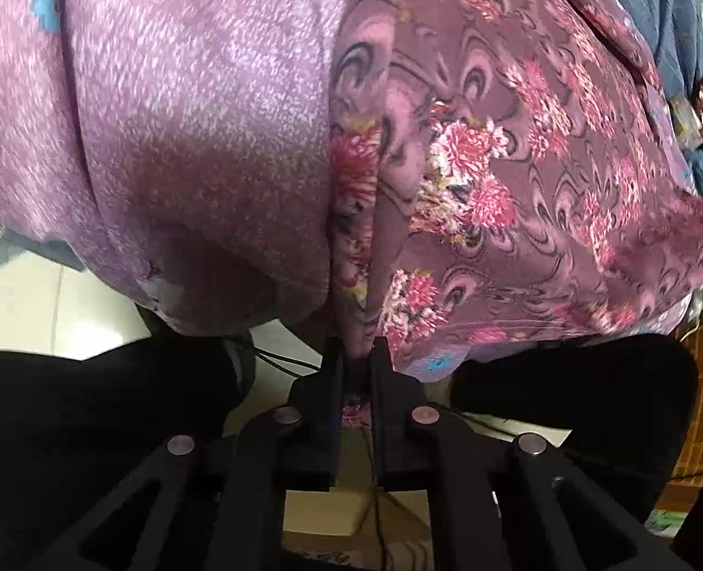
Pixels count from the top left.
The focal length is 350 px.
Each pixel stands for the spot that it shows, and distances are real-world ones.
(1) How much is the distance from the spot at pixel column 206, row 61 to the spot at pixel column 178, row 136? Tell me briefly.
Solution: I'd say 19 mm.
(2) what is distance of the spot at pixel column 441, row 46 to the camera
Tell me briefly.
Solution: Estimated at 94 mm.
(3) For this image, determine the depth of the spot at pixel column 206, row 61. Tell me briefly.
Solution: I'd say 60 mm.
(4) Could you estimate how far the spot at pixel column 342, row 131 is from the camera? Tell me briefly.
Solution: I'd estimate 77 mm.
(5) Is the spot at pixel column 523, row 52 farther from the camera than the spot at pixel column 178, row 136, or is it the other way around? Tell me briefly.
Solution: the spot at pixel column 523, row 52
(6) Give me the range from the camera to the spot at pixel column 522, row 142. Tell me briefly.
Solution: Somewhere near 123 mm.
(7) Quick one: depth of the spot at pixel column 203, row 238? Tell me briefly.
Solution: Its depth is about 85 mm.
